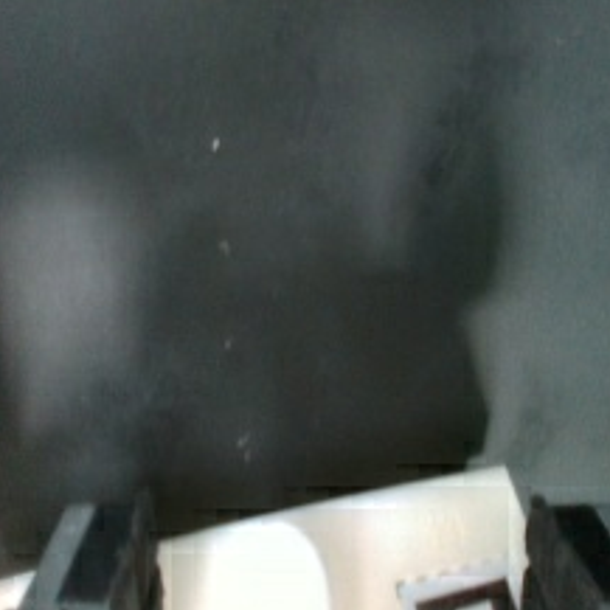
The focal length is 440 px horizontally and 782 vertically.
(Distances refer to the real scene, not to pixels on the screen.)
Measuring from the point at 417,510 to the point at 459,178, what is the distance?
1.47 inches

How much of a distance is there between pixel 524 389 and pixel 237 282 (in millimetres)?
69

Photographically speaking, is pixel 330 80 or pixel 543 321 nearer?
pixel 330 80

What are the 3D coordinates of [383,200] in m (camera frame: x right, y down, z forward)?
(0.014, -0.011, 0.081)

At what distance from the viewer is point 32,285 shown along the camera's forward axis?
76mm

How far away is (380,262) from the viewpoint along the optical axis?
0.085m

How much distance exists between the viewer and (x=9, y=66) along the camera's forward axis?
0.064 meters

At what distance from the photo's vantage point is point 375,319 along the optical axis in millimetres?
90

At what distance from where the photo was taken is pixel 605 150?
86 millimetres

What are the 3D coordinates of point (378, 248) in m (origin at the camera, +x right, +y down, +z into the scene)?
(0.014, -0.006, 0.084)

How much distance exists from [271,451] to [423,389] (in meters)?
0.035

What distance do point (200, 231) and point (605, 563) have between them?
0.074 meters

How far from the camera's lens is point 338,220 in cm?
8.1

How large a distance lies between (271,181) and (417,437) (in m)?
0.051

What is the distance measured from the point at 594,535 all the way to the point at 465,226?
0.122 ft

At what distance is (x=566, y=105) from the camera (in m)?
0.081

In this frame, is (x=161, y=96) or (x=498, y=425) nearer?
(x=161, y=96)

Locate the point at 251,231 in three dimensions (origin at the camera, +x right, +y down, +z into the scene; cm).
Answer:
(-0.9, -0.7, 7.9)

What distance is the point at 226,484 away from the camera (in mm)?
96

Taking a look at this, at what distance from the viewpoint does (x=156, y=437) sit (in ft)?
0.298

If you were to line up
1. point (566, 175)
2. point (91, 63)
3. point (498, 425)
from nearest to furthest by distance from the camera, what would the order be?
point (91, 63) < point (566, 175) < point (498, 425)

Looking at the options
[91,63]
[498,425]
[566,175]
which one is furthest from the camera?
[498,425]
